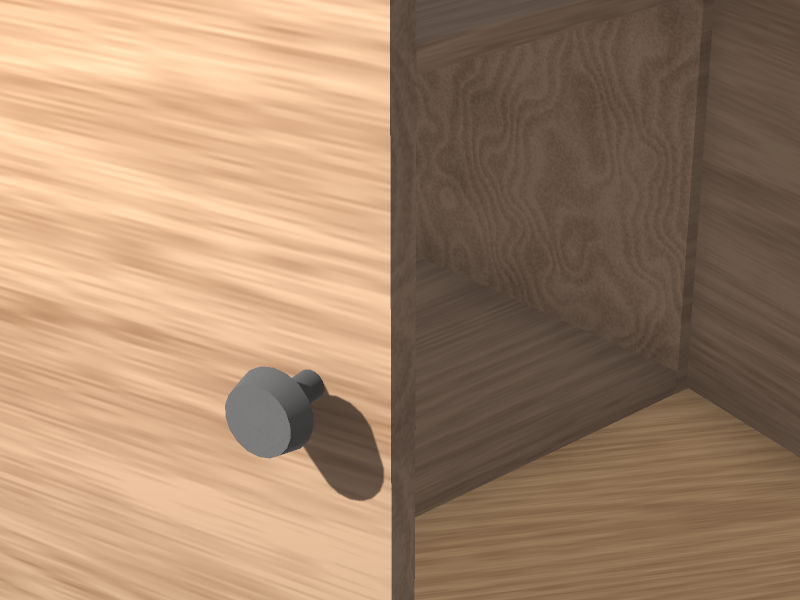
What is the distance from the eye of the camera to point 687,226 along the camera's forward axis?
1.05 meters

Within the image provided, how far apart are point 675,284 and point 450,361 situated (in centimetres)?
14.0

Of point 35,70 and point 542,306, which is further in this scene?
point 542,306

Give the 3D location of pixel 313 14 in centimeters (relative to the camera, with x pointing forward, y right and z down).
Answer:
(52.2, -2.4, -8.0)

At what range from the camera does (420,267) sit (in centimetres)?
122.8

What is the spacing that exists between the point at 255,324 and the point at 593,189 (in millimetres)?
553

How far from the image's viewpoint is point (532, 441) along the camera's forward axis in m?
1.02

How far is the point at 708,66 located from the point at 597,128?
3.51 inches

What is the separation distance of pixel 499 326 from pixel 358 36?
25.22 inches

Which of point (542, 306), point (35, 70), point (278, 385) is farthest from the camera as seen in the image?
point (542, 306)

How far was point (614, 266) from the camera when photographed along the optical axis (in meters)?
1.11

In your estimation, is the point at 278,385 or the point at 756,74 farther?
the point at 756,74

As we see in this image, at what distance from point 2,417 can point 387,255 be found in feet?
0.62

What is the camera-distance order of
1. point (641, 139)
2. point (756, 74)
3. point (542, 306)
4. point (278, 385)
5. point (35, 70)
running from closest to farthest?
point (278, 385)
point (35, 70)
point (756, 74)
point (641, 139)
point (542, 306)

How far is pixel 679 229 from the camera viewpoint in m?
1.06

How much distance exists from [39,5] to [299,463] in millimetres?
164

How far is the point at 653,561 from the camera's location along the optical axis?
93.6 cm

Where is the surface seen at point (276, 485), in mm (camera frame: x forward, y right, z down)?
(598, -40, 59)

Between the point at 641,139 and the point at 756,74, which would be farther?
the point at 641,139

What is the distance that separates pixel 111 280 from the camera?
1.982 feet

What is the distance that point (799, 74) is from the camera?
957 millimetres

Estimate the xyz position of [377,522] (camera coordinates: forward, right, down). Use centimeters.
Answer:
(58.0, -0.7, 6.9)

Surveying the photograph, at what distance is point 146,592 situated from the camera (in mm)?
651
